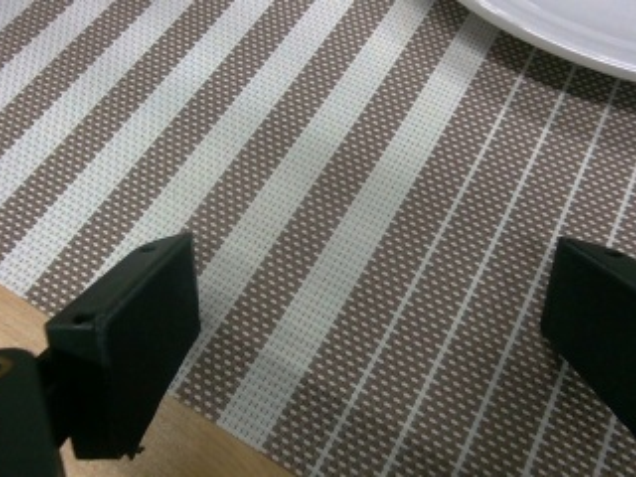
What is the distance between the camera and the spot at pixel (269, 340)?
roughly 10.0 cm
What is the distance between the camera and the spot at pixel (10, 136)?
roughly 12.3 cm
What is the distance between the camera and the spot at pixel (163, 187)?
roughly 11.6 cm
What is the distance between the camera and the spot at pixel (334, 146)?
roughly 11.9 cm
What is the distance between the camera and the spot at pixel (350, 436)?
roughly 9.3 cm
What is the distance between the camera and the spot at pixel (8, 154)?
roughly 12.1 cm
